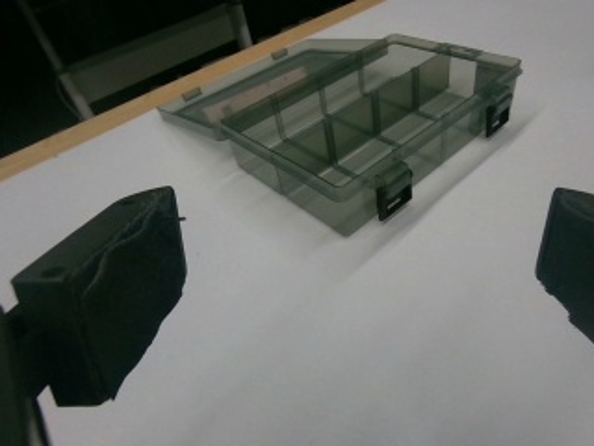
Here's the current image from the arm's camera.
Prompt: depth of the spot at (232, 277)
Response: Estimated at 0.241 meters.

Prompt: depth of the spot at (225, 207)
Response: Estimated at 0.293 meters.

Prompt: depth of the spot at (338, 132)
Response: Estimated at 0.294 meters.

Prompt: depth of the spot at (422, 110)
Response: Estimated at 0.337 meters.

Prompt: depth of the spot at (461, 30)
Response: Estimated at 0.465 meters.

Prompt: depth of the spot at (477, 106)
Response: Estimated at 0.274 meters.

